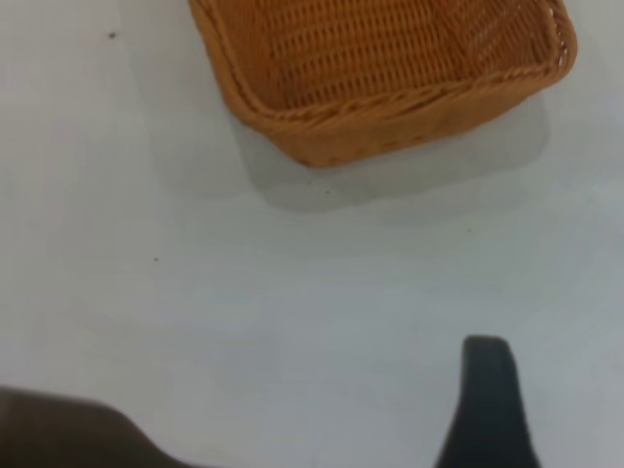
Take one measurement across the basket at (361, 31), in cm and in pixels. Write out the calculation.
Actual size ≈ 20.6 cm
Edges: (204, 39), (575, 39)
Apparent size = 575 − 204 = 371 px
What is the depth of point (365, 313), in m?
0.432
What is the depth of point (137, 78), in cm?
49.3
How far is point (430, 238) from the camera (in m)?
0.456
